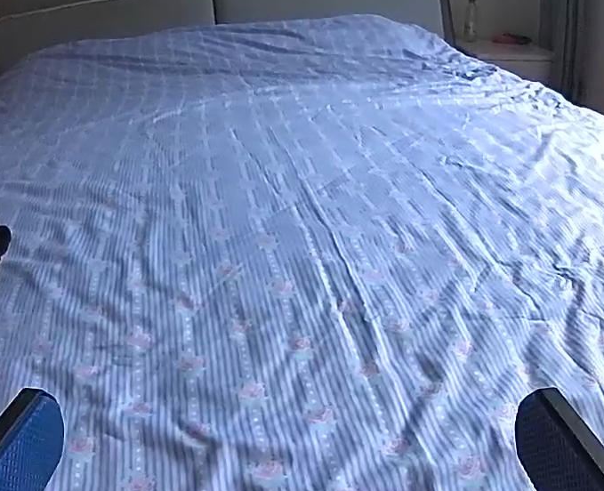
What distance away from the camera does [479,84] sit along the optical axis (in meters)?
1.337

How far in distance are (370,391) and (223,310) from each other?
182 millimetres

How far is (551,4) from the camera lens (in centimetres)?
216.9

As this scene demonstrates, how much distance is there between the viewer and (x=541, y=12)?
2.368 meters

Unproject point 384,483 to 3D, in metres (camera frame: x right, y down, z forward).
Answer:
(0.064, 0.181, 0.386)

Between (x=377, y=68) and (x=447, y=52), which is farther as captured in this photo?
(x=447, y=52)

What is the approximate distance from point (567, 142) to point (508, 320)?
0.579 metres

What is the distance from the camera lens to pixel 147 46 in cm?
162.8

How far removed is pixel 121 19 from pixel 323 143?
4.364ft

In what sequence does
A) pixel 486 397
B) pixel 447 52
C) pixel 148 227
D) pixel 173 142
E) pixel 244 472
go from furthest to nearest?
pixel 447 52
pixel 173 142
pixel 148 227
pixel 486 397
pixel 244 472

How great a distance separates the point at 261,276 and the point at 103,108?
84.2 centimetres

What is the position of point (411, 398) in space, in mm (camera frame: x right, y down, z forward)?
(97, 135, 467)

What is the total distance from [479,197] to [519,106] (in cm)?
53.8

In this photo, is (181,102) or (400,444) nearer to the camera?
(400,444)

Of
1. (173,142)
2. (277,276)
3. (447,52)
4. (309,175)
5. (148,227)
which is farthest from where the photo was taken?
(447,52)

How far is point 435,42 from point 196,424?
1716mm

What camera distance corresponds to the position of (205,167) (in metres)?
0.868

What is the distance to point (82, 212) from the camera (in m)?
0.754

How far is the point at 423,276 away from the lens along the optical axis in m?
0.614

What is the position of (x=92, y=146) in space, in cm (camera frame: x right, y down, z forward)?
(-40.6, -19.2, 99.3)

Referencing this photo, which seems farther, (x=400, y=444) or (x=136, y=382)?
(x=136, y=382)

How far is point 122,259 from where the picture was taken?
0.642 meters

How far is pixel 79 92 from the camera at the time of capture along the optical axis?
1423mm
